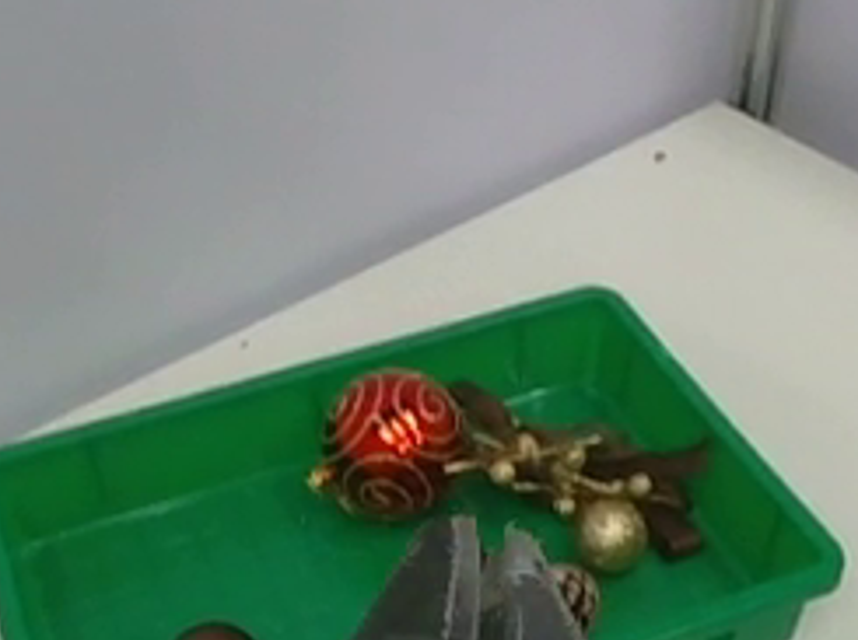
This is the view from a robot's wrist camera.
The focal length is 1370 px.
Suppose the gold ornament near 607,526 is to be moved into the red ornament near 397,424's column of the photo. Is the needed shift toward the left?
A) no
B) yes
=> B)
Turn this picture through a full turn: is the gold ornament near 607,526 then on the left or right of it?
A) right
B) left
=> A)
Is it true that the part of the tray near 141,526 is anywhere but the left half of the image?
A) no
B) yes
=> A)
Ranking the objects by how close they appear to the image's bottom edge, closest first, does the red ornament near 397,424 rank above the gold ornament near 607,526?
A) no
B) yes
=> A)
